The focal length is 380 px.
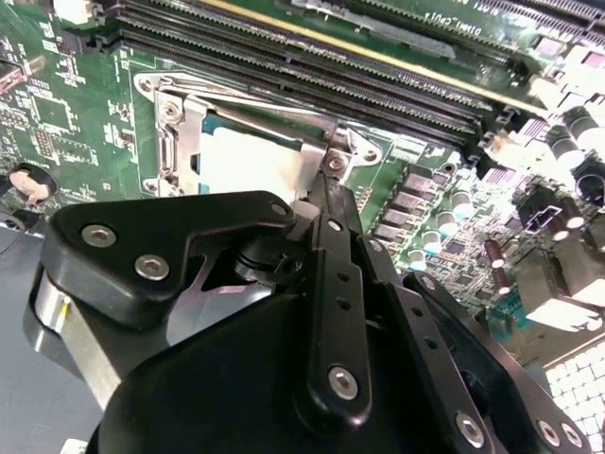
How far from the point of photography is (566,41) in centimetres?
11.3

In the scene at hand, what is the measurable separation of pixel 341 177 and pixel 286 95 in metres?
0.04

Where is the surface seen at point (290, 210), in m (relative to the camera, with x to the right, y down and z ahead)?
(-0.003, -0.004, 0.121)

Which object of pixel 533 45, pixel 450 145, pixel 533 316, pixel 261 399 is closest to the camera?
pixel 261 399

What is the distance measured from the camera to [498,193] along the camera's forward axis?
15.8 cm

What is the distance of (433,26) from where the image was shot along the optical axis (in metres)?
0.12

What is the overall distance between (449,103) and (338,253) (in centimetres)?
6.9

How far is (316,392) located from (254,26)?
0.11m

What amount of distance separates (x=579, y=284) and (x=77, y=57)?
0.22 m

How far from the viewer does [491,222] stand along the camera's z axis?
0.17 metres

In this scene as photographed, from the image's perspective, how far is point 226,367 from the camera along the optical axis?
0.219ft

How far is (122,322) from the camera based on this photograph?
0.07 meters

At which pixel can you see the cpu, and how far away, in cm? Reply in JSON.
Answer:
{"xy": [253, 164], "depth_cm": 15.8}

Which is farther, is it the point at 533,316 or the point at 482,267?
the point at 482,267

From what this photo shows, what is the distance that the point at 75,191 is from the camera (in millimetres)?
204

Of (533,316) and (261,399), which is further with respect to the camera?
(533,316)

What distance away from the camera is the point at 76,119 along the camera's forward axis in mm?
168

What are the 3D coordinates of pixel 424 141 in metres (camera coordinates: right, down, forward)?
(0.047, -0.032, 0.143)
